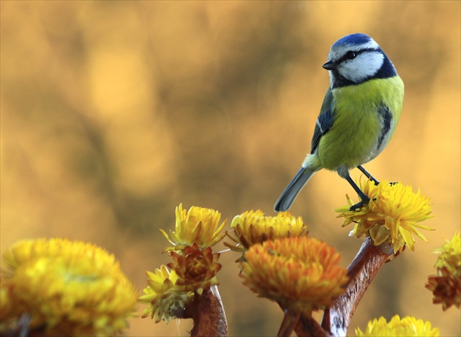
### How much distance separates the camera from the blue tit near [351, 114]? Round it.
0.47 m.

